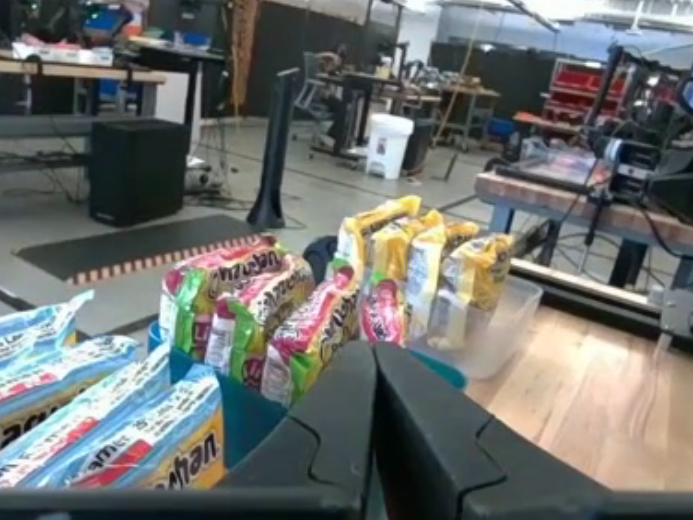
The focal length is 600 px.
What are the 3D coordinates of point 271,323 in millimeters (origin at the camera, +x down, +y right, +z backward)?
(37, -44, -349)

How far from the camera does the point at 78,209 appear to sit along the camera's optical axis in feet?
12.22

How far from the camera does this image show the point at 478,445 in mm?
68

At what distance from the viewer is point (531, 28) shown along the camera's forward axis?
5542 millimetres

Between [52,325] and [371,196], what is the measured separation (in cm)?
504.0

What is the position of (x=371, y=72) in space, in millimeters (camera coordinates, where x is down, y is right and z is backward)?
(-1856, 240, -5964)

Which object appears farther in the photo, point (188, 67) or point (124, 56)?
point (188, 67)

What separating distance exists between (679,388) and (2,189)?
4.15 m

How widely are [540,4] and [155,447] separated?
5960mm

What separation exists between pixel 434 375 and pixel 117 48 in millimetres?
4517

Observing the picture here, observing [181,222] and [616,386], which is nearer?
[616,386]

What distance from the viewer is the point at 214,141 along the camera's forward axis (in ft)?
18.70

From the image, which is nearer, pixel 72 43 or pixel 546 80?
pixel 72 43

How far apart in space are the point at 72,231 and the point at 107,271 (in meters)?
0.62

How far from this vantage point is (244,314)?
33.5cm

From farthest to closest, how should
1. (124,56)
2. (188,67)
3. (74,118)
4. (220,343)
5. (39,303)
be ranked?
(188,67)
(124,56)
(74,118)
(39,303)
(220,343)

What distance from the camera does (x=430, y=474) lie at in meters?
0.07

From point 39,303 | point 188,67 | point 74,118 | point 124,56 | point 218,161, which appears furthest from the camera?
point 218,161

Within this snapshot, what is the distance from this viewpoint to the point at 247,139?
598.6 cm

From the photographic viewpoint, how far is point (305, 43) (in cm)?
586.5

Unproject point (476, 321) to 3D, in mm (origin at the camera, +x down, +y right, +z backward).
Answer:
(54, 112, -523)

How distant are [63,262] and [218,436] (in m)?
3.00

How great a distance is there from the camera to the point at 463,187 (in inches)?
228.42
